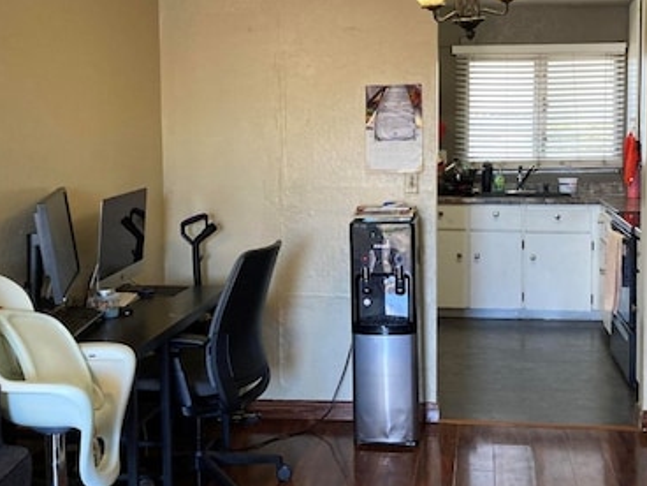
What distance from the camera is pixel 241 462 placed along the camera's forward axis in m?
3.57

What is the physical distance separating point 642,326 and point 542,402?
2.46ft

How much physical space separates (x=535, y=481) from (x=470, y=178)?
3406 millimetres

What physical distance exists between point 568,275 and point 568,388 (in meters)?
1.52

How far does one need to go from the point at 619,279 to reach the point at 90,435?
11.1 ft

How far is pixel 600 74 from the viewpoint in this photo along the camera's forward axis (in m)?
6.39

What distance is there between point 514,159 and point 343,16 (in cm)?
295

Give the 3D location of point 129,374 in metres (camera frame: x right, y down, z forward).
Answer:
(-0.57, 0.38, 2.61)

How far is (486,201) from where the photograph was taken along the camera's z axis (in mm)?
6002

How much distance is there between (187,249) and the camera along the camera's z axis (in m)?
4.35

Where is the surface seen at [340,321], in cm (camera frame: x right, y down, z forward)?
(8, 38, 425)

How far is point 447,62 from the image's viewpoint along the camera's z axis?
259 inches

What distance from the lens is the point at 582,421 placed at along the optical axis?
4.15 meters

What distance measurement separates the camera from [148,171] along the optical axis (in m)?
4.12

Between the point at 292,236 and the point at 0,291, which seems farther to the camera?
the point at 292,236

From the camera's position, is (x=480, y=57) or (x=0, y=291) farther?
(x=480, y=57)

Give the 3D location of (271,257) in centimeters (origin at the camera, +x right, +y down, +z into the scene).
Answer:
(-20, 6, 337)

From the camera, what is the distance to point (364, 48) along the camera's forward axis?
403cm

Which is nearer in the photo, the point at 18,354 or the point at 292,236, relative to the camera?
the point at 18,354

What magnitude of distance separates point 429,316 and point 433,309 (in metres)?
0.04

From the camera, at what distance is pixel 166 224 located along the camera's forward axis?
433 cm

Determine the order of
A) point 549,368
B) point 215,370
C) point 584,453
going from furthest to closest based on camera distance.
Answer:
point 549,368
point 584,453
point 215,370

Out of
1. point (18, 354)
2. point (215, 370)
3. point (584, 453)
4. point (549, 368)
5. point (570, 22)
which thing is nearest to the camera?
point (18, 354)
